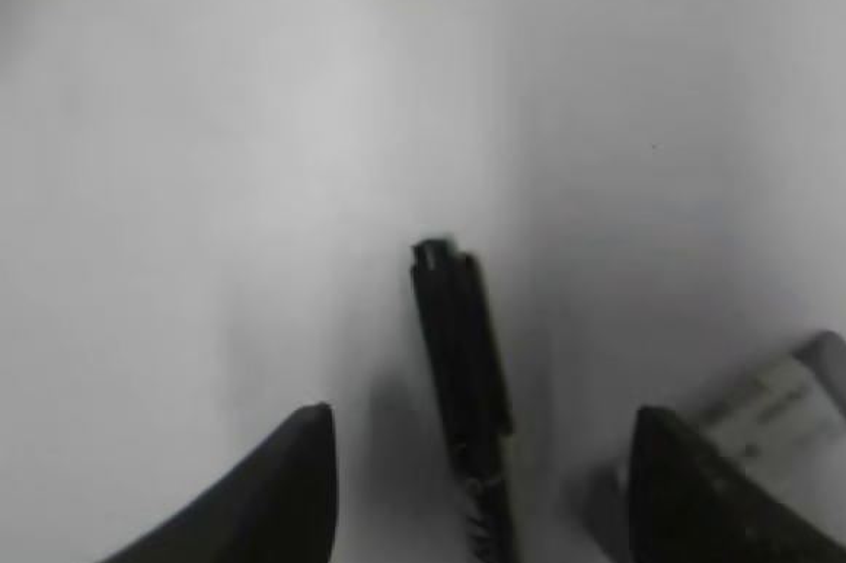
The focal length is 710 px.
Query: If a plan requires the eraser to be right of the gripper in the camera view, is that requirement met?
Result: yes
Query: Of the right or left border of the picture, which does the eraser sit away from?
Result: left
